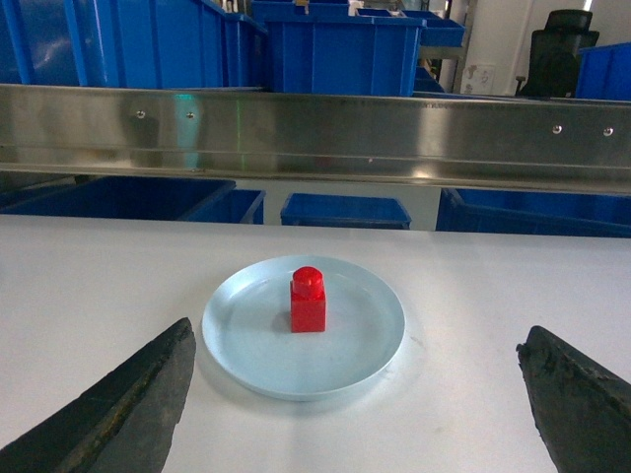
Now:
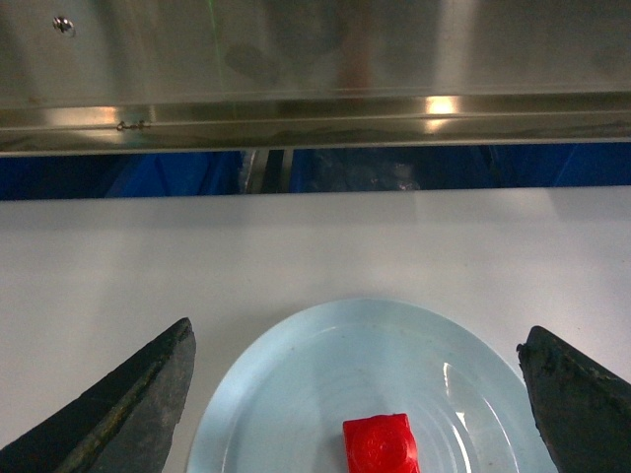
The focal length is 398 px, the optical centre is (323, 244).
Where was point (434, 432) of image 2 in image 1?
[341, 313]
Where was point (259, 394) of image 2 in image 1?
[246, 294]
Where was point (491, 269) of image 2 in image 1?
[388, 259]
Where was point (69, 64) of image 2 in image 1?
[182, 130]
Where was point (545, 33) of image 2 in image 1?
[392, 132]
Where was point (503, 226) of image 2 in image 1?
[399, 244]
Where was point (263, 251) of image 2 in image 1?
[256, 245]
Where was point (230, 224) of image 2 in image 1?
[238, 233]
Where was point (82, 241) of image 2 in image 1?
[148, 236]
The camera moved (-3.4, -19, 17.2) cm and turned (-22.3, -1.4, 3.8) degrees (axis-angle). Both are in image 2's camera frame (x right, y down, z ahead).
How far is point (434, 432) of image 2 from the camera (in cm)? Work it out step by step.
In image 1: (341, 313)
Lens distortion: small
Without the rotation = (341, 313) rotated by (22.3, 1.4, -3.8) degrees = (350, 154)
Shift in y = 154 - 432 = -278 px
Pixels from centre = 154 - 244 = -90 px
Depth = (focal length · move down - pixels from centre · move ahead) / shift = (398 · (-19) - (-90) · 17.2) / (-278) = (-7562 - (-1548)) / (-278) = -6014 / (-278) = 21.6 cm
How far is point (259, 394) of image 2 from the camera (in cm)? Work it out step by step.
In image 1: (246, 294)
Lens distortion: small
Without the rotation = (246, 294) rotated by (22.3, 1.4, -3.8) degrees = (253, 141)
Shift in y = 141 - 394 = -253 px
Pixels from centre = 141 - 244 = -103 px
Depth = (focal length · move down - pixels from centre · move ahead) / shift = (398 · (-19) - (-103) · 17.2) / (-253) = (-7562 - (-1771.6)) / (-253) = -5790.4 / (-253) = 22.9 cm
